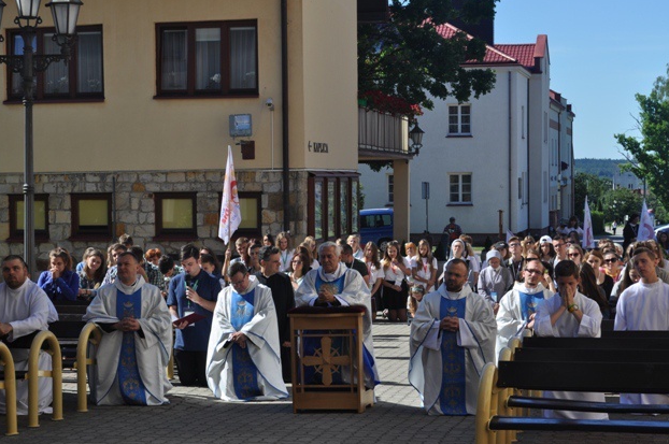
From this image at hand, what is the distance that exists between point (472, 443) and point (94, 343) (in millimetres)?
4731

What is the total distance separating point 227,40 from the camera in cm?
2621

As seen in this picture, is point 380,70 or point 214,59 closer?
point 214,59

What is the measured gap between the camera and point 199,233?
26290 mm

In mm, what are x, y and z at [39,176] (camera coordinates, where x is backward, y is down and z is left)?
(-26972, -927, 6062)

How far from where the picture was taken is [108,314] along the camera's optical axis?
1423 cm

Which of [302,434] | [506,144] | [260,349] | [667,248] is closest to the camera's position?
[302,434]

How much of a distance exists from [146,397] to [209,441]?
8.75 ft

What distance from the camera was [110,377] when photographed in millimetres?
14169

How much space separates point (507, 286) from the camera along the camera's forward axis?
64.0 ft

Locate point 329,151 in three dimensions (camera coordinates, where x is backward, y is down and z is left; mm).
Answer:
(-28770, -1554, 106)

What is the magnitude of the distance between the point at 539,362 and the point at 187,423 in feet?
14.4

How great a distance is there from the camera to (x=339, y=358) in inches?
529

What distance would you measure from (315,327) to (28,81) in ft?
16.2

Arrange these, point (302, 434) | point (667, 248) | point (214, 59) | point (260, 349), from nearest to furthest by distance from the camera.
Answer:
point (302, 434) < point (260, 349) < point (214, 59) < point (667, 248)

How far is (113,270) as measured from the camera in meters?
16.5

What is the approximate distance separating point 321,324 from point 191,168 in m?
13.4

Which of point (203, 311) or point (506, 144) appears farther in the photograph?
point (506, 144)

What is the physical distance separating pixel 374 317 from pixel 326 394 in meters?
12.3

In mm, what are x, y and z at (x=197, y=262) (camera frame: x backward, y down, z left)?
(-15807, 492, 1650)

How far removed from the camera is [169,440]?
11764 millimetres

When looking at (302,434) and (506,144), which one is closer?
(302,434)

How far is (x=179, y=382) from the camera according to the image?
54.0 feet
